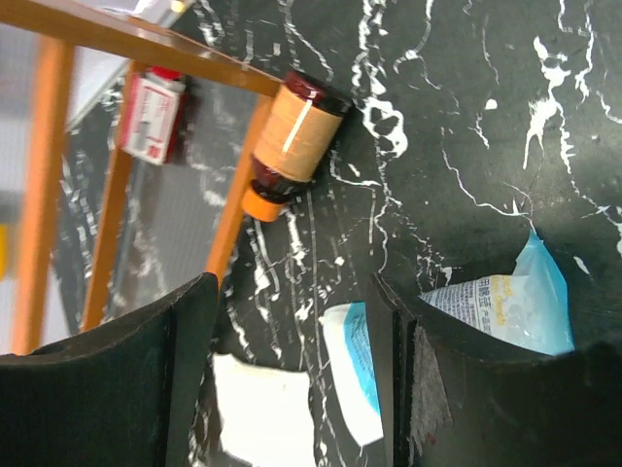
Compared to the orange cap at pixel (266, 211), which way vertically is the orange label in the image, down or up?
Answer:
up
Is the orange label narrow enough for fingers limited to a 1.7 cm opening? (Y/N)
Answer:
N
